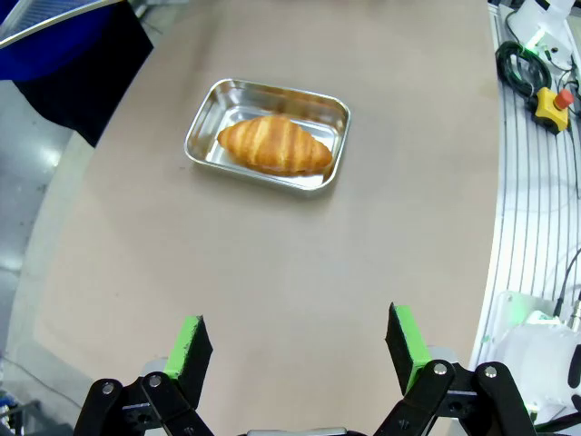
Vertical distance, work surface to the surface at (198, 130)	3.7 cm
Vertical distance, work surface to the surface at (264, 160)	3.0 cm
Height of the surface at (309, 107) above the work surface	3.1 cm
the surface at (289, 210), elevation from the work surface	0.0 cm
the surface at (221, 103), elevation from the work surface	2.6 cm
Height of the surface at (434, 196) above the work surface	0.0 cm
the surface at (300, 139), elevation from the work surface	3.2 cm
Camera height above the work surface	38.8 cm
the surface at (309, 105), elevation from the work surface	3.5 cm
